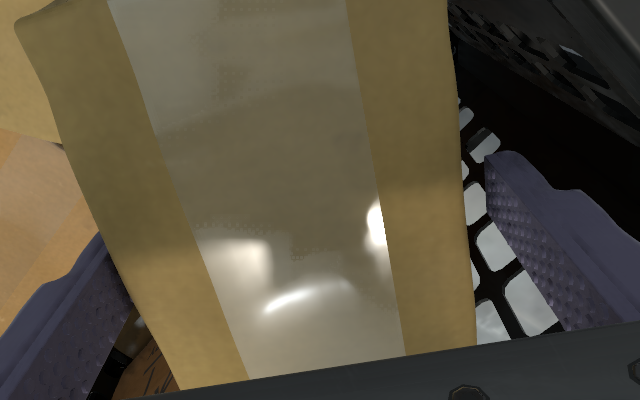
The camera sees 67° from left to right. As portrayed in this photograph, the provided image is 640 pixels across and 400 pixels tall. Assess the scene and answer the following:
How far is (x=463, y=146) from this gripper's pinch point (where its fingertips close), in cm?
18.7

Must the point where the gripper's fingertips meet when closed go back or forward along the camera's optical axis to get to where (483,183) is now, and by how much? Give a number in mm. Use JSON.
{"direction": "forward", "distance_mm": 112}

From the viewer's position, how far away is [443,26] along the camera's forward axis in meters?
0.107

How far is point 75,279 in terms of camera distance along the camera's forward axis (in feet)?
0.408

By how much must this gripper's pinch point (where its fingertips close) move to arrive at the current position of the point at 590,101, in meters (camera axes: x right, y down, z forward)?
(0.102, -0.041, 0.022)

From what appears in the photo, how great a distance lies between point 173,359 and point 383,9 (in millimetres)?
117

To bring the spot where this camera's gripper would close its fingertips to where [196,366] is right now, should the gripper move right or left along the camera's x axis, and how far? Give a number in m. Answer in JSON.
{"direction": "left", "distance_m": 0.035}

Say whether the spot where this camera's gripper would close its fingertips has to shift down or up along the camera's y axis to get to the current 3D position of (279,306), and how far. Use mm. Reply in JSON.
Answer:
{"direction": "down", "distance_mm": 26}

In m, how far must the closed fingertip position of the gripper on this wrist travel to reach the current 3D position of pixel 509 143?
0.164

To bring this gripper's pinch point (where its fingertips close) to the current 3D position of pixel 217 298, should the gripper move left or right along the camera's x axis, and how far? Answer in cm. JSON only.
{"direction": "left", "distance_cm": 2.6}

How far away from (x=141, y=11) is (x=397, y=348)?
4.57 inches

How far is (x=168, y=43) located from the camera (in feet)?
0.343

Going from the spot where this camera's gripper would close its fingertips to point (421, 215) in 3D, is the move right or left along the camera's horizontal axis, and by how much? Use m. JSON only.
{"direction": "right", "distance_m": 0.031}

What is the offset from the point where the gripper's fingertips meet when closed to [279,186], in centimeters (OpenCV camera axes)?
(-0.7, -0.8, -2.9)

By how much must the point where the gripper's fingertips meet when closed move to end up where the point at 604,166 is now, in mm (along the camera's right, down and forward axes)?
(120, -19, 44)

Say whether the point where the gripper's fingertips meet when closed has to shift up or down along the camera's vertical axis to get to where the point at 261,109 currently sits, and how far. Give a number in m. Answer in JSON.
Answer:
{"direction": "up", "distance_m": 0.026}

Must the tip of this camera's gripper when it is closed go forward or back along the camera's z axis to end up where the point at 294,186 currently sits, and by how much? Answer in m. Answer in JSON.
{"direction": "back", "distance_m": 0.029}

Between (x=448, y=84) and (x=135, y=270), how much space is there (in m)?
0.095

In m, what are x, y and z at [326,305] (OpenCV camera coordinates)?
(0.002, 0.031, 0.141)

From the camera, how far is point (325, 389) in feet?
0.203
